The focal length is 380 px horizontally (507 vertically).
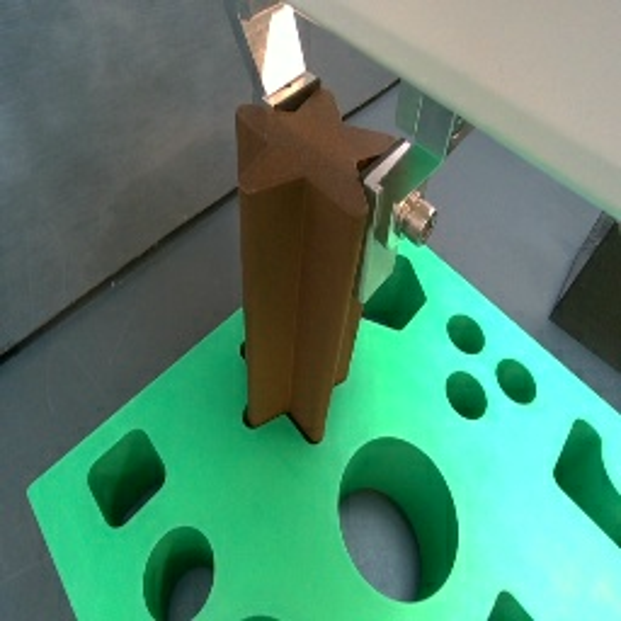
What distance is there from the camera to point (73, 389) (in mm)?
231

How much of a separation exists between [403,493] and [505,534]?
5.3 cm

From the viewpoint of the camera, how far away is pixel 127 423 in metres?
0.17

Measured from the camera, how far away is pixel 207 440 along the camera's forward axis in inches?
6.75

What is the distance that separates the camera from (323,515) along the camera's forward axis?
0.524 feet

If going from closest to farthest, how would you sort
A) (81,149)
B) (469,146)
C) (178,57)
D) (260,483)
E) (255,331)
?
(255,331) → (260,483) → (81,149) → (178,57) → (469,146)

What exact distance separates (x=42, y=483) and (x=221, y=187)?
8.58 inches

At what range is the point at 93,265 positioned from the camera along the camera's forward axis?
0.26 m

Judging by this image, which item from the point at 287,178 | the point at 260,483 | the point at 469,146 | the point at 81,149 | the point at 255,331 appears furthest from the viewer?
the point at 469,146

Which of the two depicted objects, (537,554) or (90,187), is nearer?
(537,554)

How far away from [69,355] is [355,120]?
13.15 inches

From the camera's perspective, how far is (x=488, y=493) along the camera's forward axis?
17.1 centimetres

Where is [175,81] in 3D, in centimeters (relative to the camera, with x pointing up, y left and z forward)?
(13.6, 9.9, 29.4)

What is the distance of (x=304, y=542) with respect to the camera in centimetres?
15.4

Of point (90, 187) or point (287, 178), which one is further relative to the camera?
point (90, 187)

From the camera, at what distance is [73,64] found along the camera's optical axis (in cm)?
25.1

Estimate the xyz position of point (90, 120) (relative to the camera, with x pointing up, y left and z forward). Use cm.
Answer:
(10.0, 14.6, 25.9)

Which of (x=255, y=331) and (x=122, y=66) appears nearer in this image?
(x=255, y=331)

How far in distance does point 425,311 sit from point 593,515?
0.372ft

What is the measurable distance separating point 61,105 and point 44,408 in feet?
0.48

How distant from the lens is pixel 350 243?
11.0 centimetres

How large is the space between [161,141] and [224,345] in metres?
0.16

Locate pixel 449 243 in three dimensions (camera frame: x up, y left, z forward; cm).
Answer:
(4.6, -12.9, 33.4)
